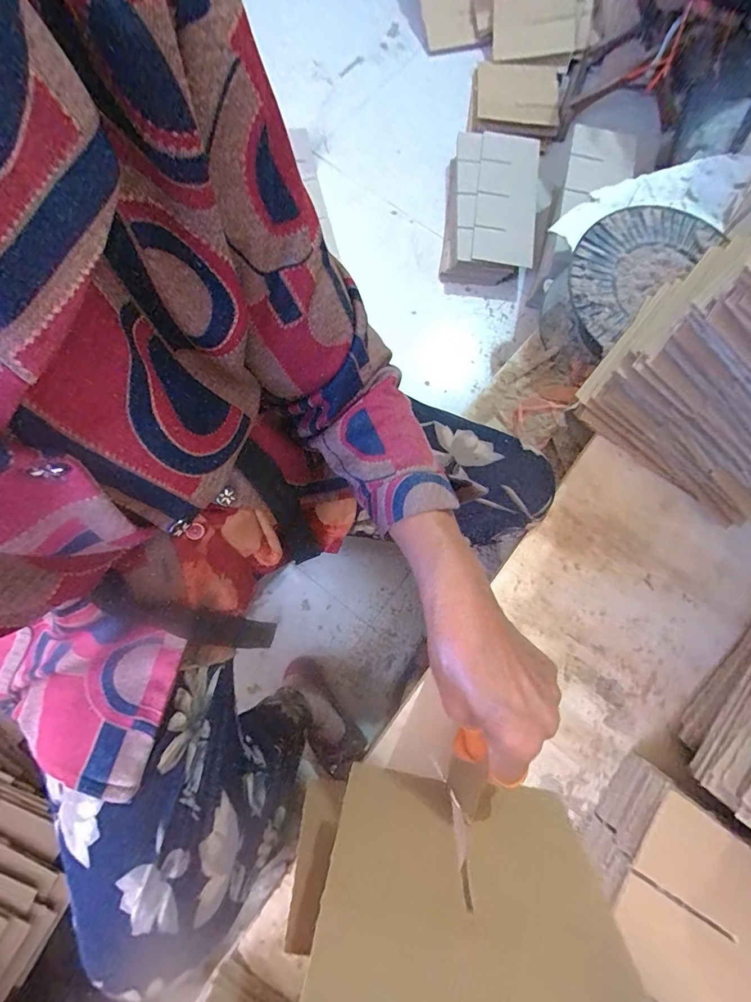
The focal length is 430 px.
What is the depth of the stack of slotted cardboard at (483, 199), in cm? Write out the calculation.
Endpoints: (497, 133), (484, 286)
Real size ~ 34.4 cm
Size in pixels = sqrt((497 - 484)**2 + (286 - 133)**2) = 154 px
Depth = focal length * real size / size in pixels = 430 * 34.4 / 154 = 96.1 cm
